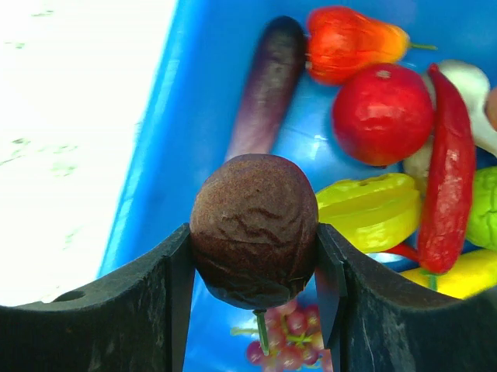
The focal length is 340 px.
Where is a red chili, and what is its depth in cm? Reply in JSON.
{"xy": [450, 178], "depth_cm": 23.0}
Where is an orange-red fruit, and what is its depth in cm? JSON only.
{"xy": [349, 43], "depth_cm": 24.0}
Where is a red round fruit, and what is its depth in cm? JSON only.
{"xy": [383, 112], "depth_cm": 22.3}
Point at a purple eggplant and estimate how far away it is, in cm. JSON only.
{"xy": [267, 86], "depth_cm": 25.8}
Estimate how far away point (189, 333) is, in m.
0.307
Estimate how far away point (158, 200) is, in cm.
20.5
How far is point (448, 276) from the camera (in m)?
0.263
